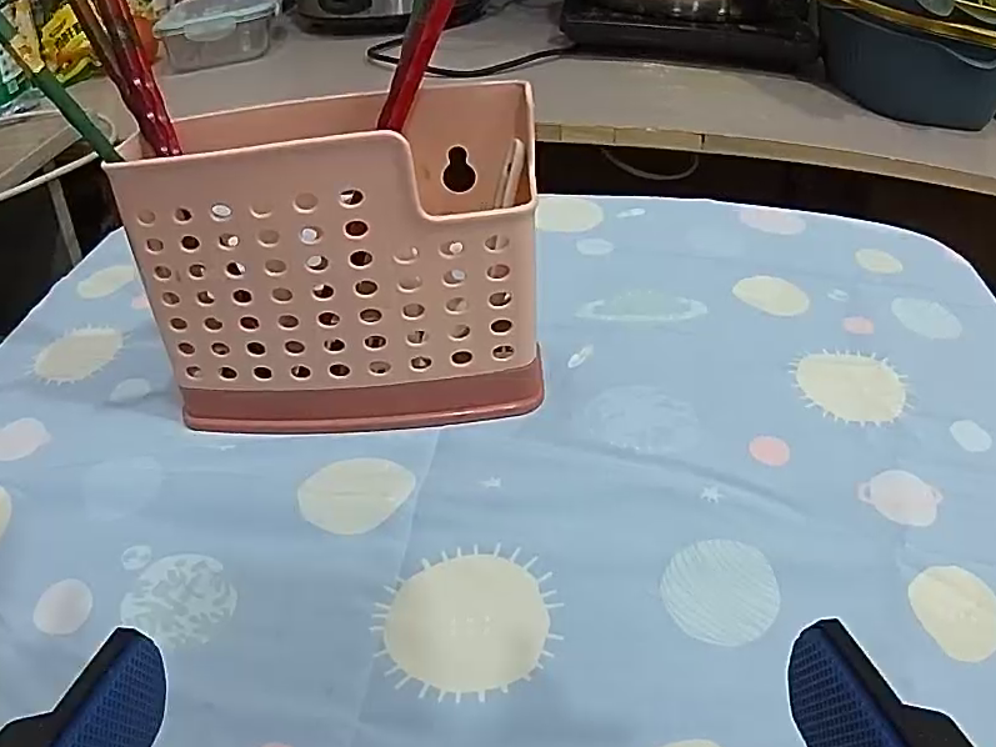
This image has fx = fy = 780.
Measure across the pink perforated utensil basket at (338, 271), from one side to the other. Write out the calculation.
Actual size ~ 16.1 cm
Edges: (315, 98), (345, 430)
Size in the image = sqrt((345 - 315)**2 + (430 - 98)**2) = 333 px
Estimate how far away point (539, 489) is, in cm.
33.6
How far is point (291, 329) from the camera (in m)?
0.343
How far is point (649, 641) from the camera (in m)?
0.274
